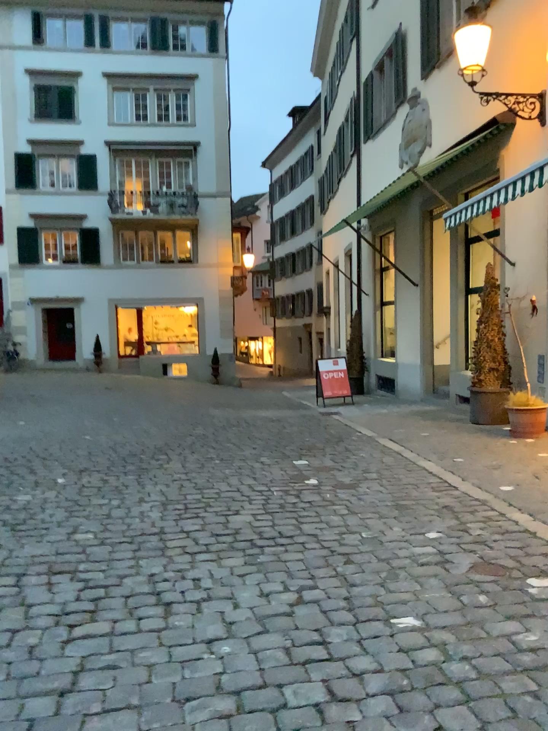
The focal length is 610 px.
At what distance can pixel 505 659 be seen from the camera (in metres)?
2.36

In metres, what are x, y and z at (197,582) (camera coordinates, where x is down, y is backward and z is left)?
(1.16, -3.12, 0.39)

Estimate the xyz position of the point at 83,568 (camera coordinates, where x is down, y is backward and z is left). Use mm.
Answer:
(1147, -3295, 1035)

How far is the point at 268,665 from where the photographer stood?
234 centimetres

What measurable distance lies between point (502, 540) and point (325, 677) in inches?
73.8

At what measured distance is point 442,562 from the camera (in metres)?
3.35

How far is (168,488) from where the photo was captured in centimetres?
489

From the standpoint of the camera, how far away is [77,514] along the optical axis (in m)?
4.21

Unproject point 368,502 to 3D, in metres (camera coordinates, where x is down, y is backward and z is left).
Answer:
(1.09, -4.53, -0.71)

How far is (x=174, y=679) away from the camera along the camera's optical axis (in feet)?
7.36

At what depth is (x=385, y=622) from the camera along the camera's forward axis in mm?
2672

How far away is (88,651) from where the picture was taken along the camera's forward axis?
8.02ft

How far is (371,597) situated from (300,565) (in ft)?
1.72

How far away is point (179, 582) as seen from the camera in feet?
10.2
